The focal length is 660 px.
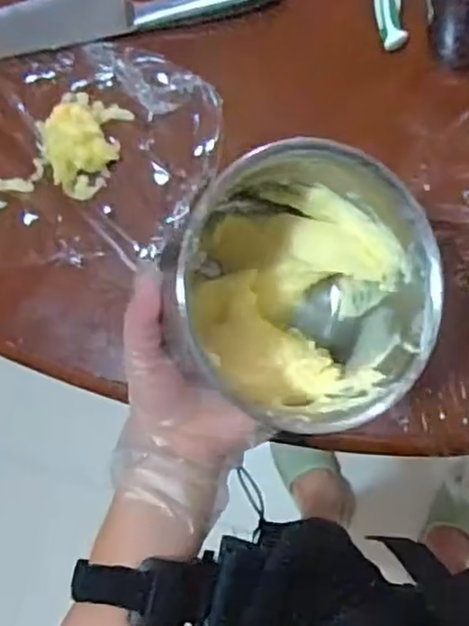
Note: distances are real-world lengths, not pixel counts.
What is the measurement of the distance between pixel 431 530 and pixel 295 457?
0.269 meters

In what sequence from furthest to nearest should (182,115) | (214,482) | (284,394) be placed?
(182,115) → (214,482) → (284,394)

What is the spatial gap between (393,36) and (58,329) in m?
0.348

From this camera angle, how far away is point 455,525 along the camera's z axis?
1.122 meters

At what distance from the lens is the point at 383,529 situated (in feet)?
3.804

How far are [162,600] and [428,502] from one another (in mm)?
898

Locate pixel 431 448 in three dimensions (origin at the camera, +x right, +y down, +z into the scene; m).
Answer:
(0.149, 0.102, 0.487)

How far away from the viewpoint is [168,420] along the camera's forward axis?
1.270 ft

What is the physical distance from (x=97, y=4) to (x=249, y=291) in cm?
32.4

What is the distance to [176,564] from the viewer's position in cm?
36.3

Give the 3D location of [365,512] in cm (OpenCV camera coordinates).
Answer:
(23.8, 36.1, 116.9)

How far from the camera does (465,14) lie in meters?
0.481

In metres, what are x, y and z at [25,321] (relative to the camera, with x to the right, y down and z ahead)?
(-0.169, 0.008, 0.554)

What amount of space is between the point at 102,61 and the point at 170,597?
41.6cm

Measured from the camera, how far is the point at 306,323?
1.384ft

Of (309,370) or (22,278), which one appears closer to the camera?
(309,370)

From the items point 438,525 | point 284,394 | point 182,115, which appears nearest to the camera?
point 284,394

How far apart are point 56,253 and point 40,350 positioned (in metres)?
0.080

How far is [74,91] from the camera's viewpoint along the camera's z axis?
0.566 meters

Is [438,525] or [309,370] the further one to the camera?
[438,525]

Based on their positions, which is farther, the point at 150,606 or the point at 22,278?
the point at 22,278

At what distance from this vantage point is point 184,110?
54.4cm

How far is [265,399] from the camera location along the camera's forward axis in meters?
0.340
